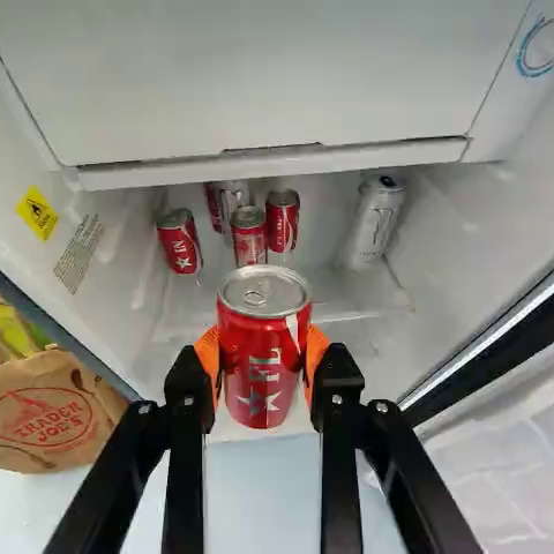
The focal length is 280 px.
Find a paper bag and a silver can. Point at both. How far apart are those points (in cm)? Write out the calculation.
Paper bag: at (43, 409), depth ~ 53.9 cm
Silver can: at (375, 221), depth ~ 41.1 cm
Offset in the image plane ~ 69.1 cm
Depth offset = 53.9 - 41.1 = 12.8 cm
Straight-line distance = sqrt(offset in the image plane**2 + depth offset**2) = sqrt(69.1**2 + 12.8**2) = 70.3 cm
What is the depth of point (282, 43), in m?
0.164
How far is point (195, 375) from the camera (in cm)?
13.8
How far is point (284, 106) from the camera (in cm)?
19.3
